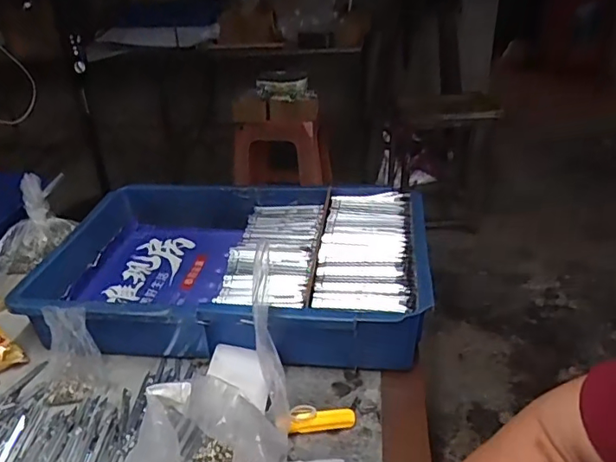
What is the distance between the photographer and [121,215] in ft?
2.458

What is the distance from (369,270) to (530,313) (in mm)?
1073

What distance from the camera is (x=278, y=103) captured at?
1665mm

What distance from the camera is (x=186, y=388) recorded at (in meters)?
0.417

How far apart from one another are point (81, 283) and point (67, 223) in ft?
0.398

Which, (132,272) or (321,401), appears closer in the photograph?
(321,401)

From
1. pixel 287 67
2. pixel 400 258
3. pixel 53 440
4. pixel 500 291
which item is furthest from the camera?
pixel 287 67

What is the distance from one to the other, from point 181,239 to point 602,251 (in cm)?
133.4

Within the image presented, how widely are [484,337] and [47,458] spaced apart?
1216mm

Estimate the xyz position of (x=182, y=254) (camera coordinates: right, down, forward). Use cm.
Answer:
(-17.0, 3.2, 72.6)

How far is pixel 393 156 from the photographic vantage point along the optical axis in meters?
1.915

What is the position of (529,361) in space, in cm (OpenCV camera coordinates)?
(54.6, 32.1, 137.7)

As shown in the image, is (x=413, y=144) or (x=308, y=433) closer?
(x=308, y=433)

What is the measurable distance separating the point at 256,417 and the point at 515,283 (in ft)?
4.312

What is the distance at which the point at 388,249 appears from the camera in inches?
23.35

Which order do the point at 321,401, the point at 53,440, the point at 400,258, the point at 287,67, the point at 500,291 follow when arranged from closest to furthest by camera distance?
the point at 53,440 → the point at 321,401 → the point at 400,258 → the point at 500,291 → the point at 287,67

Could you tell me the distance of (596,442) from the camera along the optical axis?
0.991 ft

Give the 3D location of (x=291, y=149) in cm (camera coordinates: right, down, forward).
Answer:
(-5.6, -27.9, 184.5)

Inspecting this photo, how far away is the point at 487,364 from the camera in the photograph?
137.3cm

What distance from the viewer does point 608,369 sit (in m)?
0.313

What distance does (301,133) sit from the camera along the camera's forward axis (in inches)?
69.62

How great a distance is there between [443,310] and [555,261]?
1.233 ft
